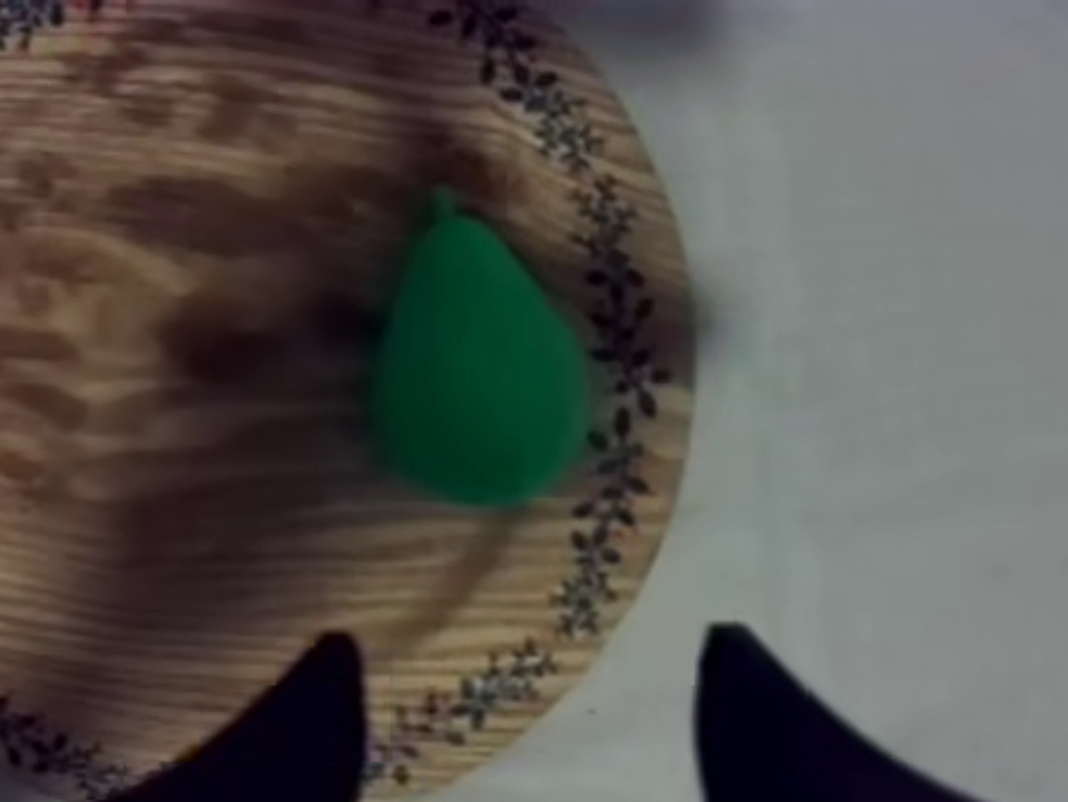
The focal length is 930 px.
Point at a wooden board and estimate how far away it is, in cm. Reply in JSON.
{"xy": [112, 212], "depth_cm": 24.8}
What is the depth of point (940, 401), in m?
0.332
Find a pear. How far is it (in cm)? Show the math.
Location: (479, 377)
Opposite edges: (446, 498), (523, 268)
Size in pixels = sqrt((523 - 446)^2 + (498 - 268)^2) = 243 px
Physical size ≈ 6.6 cm
Distance = focal length * physical size / size in pixels = 930 * 6.6 / 243 = 25.3 cm
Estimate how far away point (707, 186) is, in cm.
29.4
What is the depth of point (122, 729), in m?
0.271
